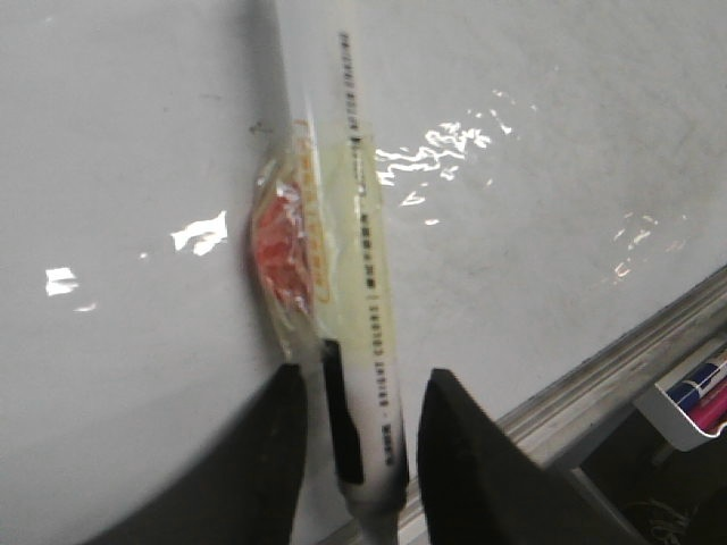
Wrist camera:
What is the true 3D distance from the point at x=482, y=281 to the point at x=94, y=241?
A string stretched from the point at x=482, y=281 to the point at x=94, y=241 would measure 101 millimetres.

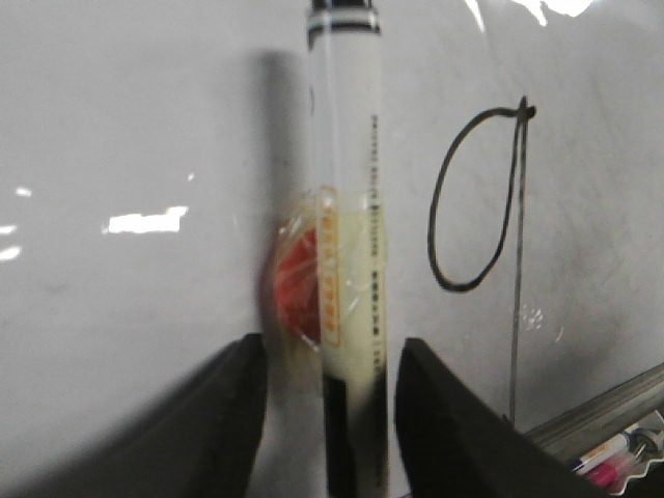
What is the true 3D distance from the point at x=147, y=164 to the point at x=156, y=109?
A string stretched from the point at x=147, y=164 to the point at x=156, y=109 would measure 12 millimetres.

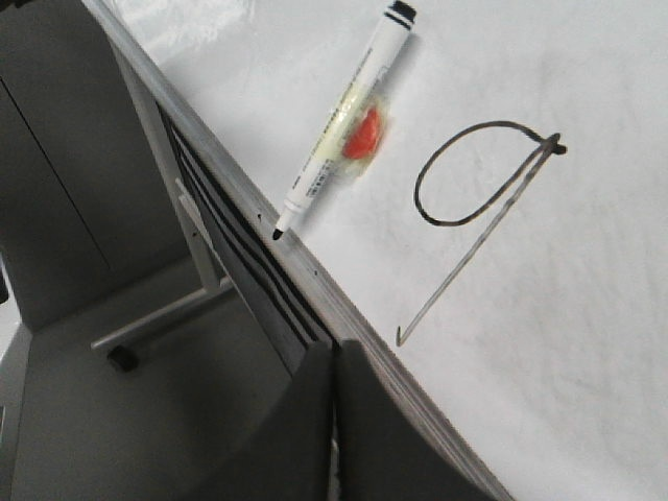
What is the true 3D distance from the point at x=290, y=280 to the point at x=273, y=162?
A string stretched from the point at x=290, y=280 to the point at x=273, y=162 would measure 82 millimetres.

